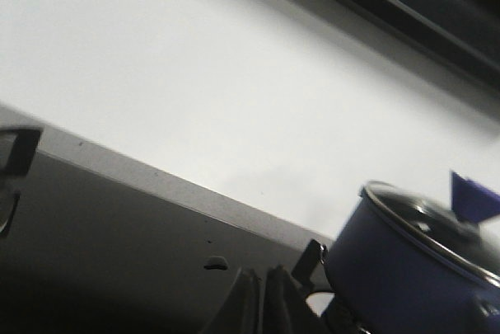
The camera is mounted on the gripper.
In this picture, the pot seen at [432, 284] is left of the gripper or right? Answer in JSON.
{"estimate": "right"}
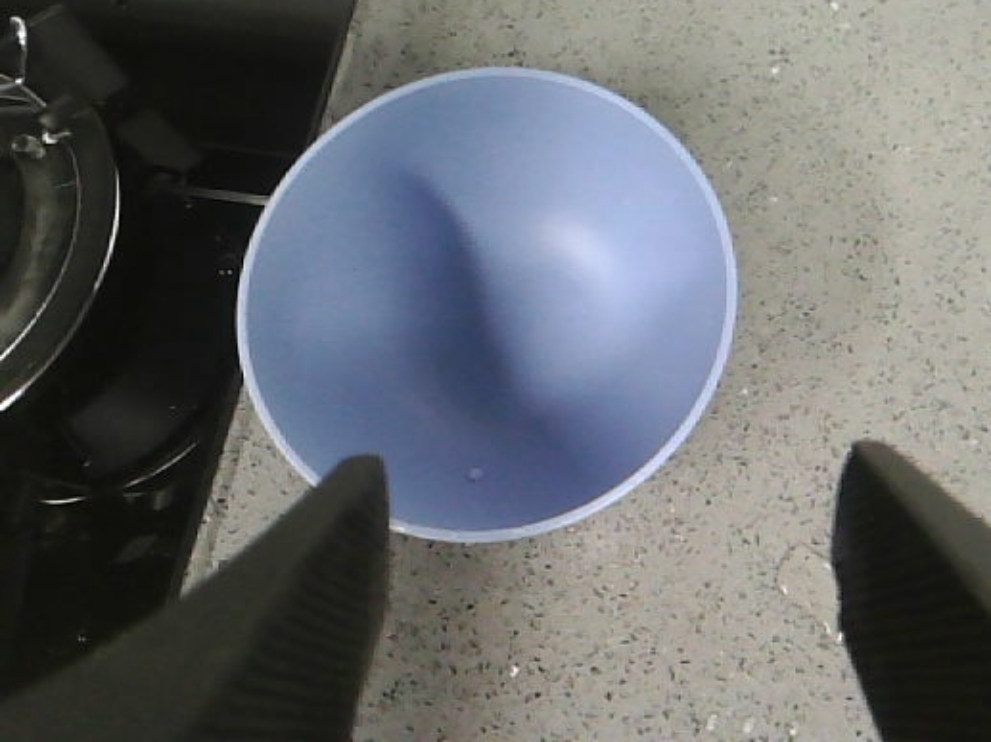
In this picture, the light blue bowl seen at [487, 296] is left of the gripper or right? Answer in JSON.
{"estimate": "left"}
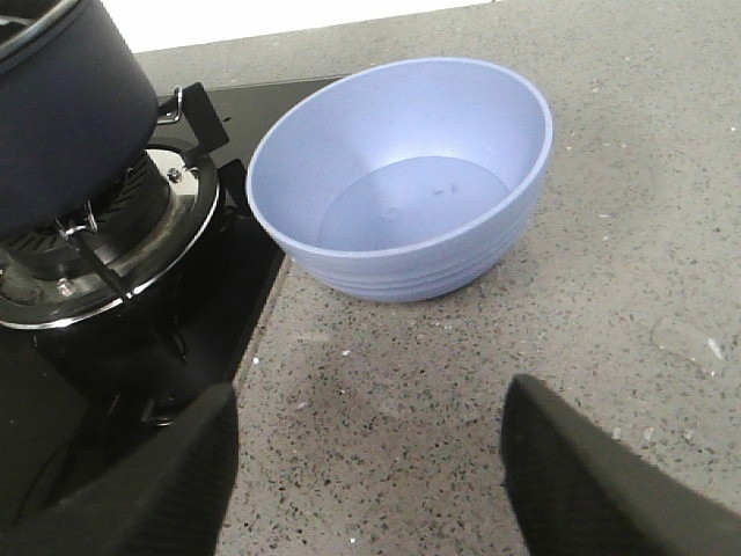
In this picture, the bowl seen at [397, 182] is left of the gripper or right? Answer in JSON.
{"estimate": "right"}
